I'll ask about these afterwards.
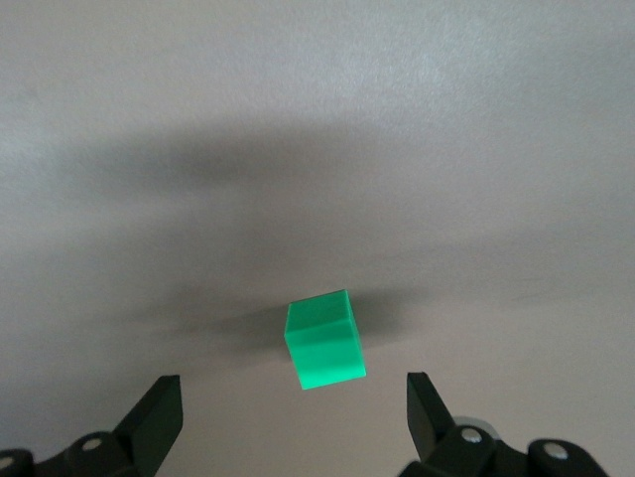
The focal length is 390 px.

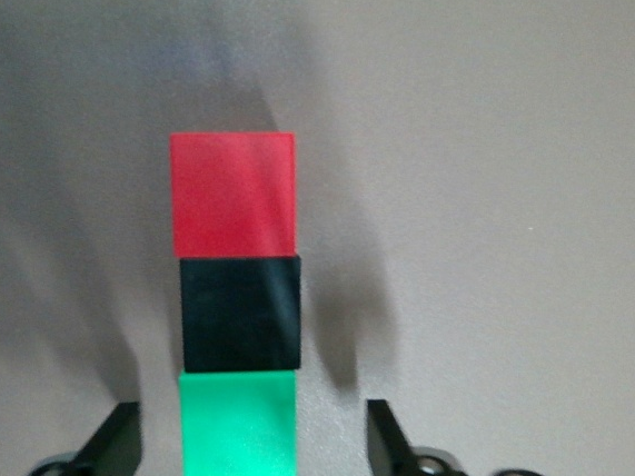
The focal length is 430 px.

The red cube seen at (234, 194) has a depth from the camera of 12.2 cm.
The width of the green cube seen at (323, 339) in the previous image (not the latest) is 3.6 cm.
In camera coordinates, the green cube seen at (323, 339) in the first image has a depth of 19.1 cm.
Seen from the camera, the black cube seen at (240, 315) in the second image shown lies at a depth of 12.9 cm.
